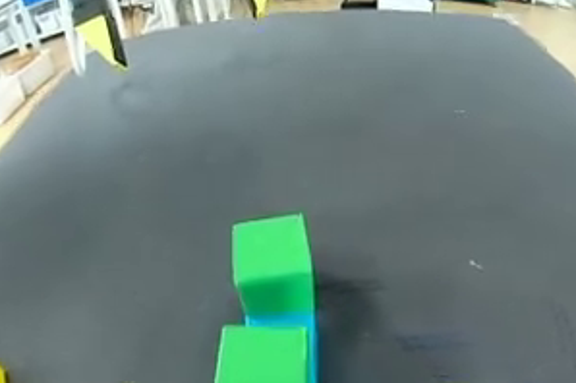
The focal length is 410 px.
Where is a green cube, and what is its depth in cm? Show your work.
Pixel: (273, 264)
Edges: (265, 220), (279, 314)
Apparent size = √((279 − 265)² + (314 − 220)²) = 95 px
Actual size ≈ 3.9 cm
Distance from the camera = focal length × actual size ÷ apparent size = 410 × 3.9 ÷ 95 = 16.8 cm
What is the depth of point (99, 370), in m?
0.19
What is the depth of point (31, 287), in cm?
23.1
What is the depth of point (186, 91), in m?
0.39
